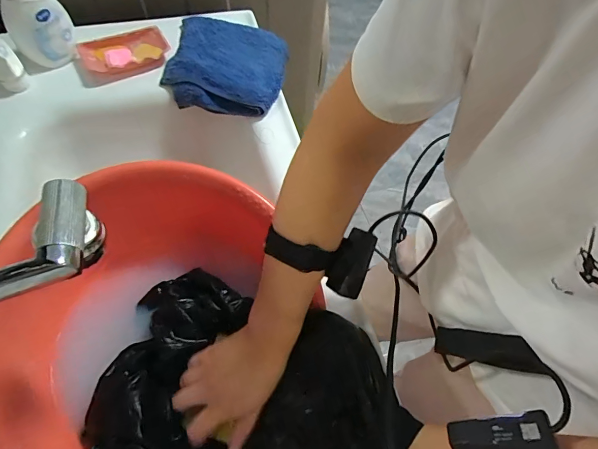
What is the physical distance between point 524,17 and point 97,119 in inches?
23.38

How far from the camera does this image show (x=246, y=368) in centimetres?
40.1

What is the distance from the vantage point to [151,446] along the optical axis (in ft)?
1.317

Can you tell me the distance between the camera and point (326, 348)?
1.365 ft

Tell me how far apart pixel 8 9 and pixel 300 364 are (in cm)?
59.0

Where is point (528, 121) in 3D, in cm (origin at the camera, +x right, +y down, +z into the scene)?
(13.6, -6.1, 22.7)

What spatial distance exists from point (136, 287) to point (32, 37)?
15.19 inches

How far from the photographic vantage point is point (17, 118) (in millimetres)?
563

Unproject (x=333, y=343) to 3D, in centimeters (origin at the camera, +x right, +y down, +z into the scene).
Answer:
(3.7, 12.8, 41.7)

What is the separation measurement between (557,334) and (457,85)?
0.196m

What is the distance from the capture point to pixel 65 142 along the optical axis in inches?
23.61

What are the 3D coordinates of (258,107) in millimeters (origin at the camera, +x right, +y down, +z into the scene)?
(-62, -179, 602)

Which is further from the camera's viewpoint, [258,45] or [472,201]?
[258,45]

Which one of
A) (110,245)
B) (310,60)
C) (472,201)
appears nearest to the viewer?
(472,201)

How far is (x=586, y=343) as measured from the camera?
25.7 cm

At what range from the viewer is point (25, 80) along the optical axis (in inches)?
22.96

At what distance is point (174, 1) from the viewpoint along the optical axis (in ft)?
2.520

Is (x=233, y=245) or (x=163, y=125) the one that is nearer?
(x=233, y=245)

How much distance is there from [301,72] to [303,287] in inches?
29.71

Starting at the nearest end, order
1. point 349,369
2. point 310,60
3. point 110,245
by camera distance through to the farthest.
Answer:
point 349,369 < point 110,245 < point 310,60

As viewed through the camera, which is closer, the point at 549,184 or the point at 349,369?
the point at 549,184

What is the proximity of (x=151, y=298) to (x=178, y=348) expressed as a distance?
0.293 ft

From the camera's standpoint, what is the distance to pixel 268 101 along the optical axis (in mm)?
606
